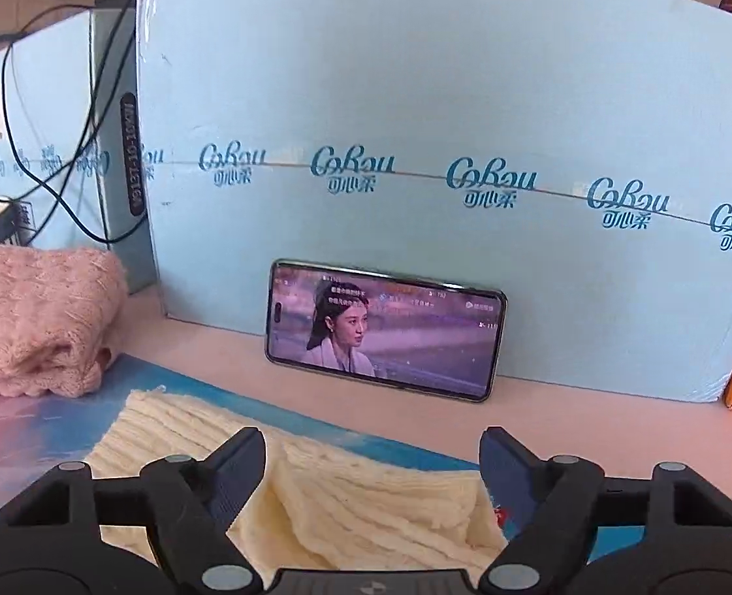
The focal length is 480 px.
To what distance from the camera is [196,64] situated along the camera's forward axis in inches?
11.76

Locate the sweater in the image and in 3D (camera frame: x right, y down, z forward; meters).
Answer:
(359, 512), at (-0.003, 0.093, 0.198)

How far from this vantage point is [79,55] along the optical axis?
0.34 m

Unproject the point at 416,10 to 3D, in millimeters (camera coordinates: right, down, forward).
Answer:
(29, -171, 252)

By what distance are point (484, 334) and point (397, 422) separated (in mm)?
79

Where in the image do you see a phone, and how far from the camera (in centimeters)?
(386, 330), 32.4 centimeters

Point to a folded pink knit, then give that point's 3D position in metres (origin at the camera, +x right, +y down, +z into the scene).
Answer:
[14, 322], at (-0.243, 0.015, 0.274)

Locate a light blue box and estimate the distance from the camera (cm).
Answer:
[451,113], 27.4 cm

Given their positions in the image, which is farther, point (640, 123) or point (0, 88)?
point (0, 88)

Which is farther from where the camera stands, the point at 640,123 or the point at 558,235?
the point at 558,235

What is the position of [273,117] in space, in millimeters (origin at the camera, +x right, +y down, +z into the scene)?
(-61, -119, 303)

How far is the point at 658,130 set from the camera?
0.796 feet

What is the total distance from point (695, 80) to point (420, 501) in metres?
0.28

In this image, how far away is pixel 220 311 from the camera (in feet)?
1.25

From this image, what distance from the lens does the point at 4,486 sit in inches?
8.39

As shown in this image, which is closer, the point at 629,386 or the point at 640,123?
the point at 640,123

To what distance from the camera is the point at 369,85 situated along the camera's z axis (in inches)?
10.98

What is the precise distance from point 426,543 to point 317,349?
179 mm

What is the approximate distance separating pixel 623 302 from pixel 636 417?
8.3 centimetres

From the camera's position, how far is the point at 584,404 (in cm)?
31.1

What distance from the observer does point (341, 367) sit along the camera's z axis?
1.103 feet
